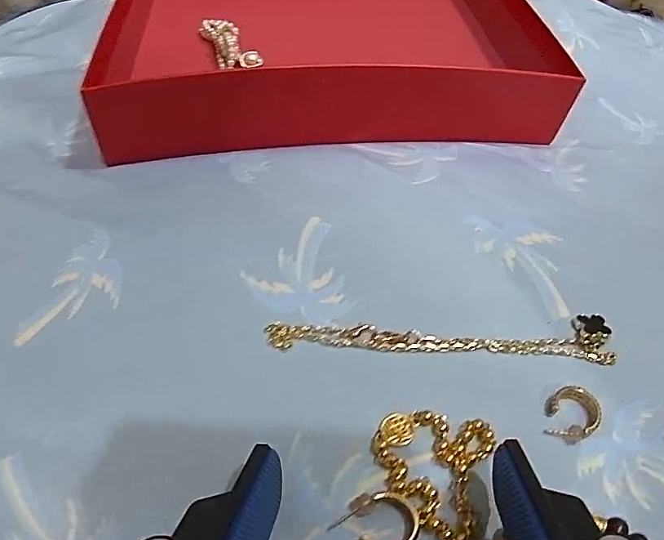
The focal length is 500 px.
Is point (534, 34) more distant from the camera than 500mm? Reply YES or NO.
NO

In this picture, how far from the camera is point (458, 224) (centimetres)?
20.1cm

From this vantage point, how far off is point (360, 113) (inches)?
8.9in

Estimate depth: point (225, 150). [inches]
9.2in

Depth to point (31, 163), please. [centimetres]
23.0cm

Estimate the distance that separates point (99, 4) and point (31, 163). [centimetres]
21.3cm

